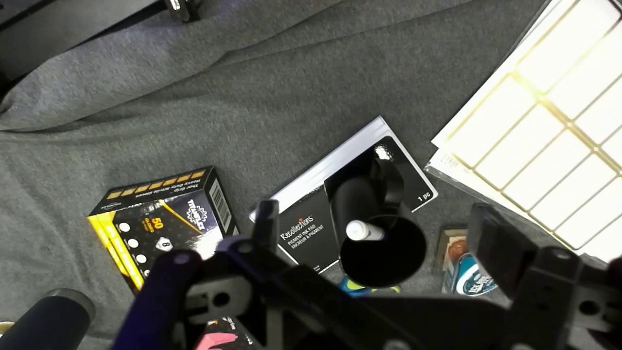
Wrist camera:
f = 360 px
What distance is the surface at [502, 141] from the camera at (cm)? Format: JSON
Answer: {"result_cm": 42.1}
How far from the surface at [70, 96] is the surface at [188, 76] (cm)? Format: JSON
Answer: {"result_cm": 11.7}
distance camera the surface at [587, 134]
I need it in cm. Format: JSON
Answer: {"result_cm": 42.2}
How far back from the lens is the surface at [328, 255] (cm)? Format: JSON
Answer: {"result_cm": 47.4}
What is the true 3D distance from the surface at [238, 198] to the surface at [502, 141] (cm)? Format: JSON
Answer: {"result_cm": 32.7}
